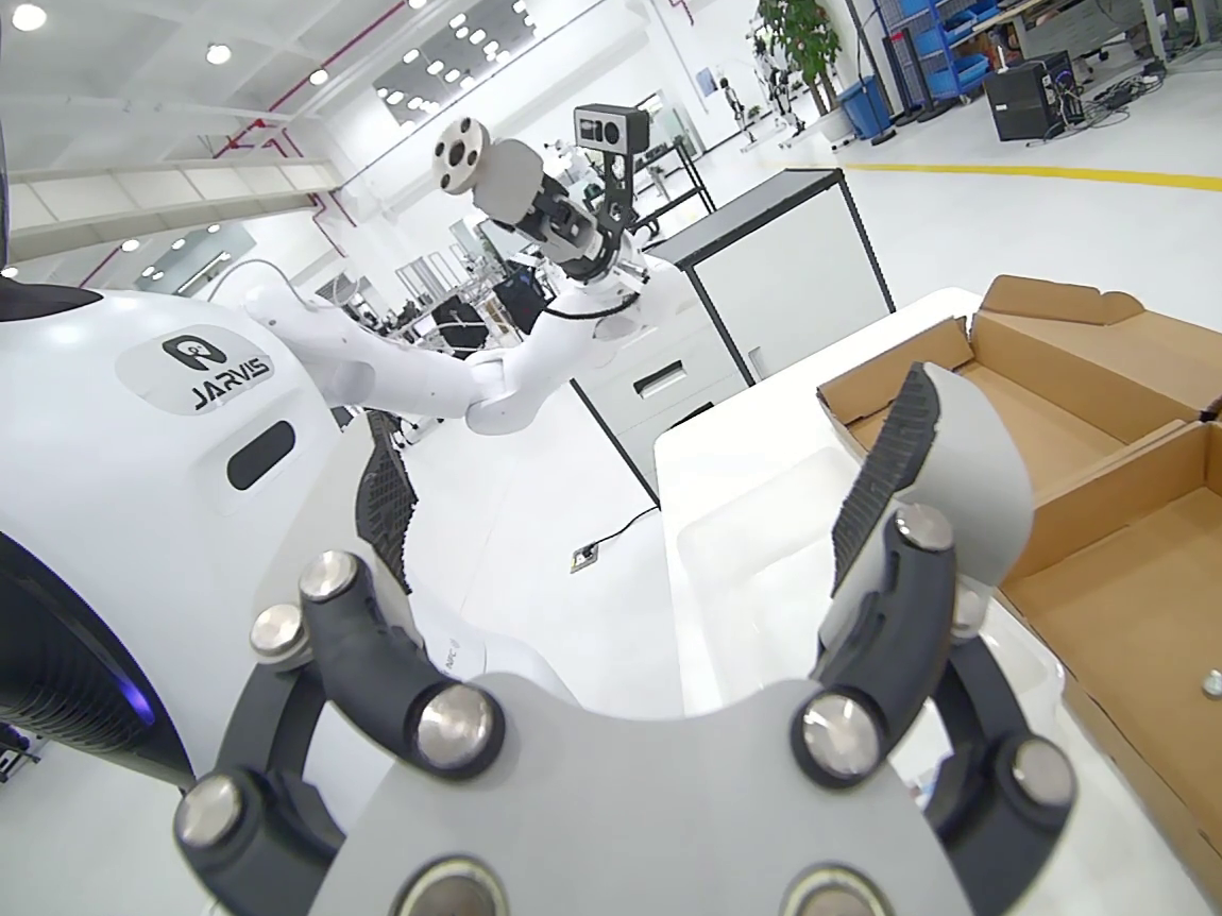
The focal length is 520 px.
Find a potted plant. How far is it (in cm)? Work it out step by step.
Location: (800, 26)
Edge pixels: (784, 52), (830, 23)
Apparent size = √((830 - 784)² + (52 - 23)²) = 54 px
Physical size ≈ 44.8 cm
Distance = focal length · physical size / apparent size = 520 · 44.8 / 54 = 431.4 cm
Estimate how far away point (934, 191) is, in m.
3.217
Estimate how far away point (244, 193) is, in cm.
561.3
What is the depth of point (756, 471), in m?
0.732
